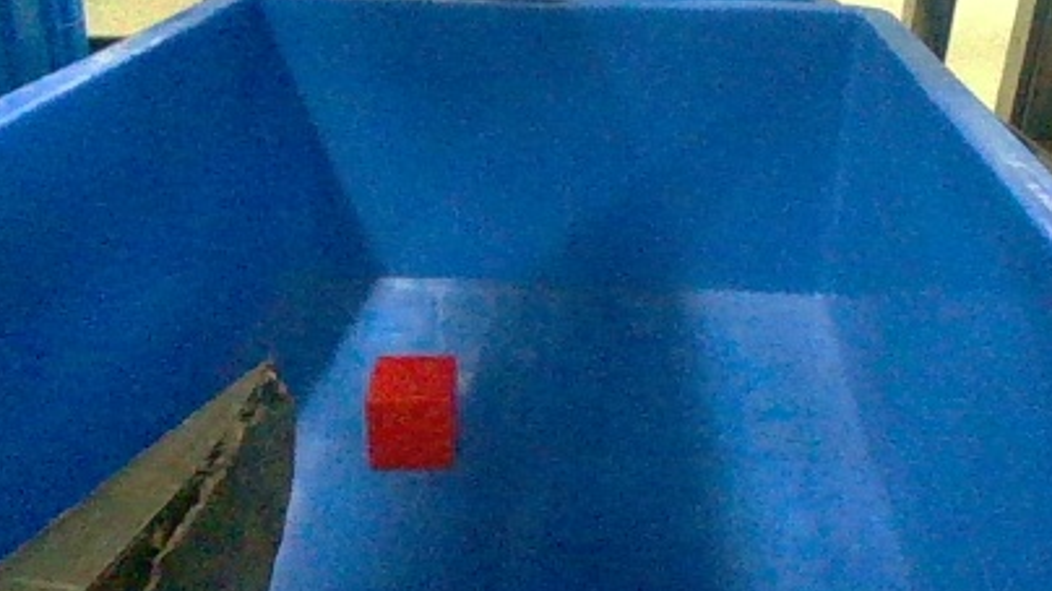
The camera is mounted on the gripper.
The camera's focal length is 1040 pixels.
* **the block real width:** 3.9 cm
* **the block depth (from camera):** 43.6 cm
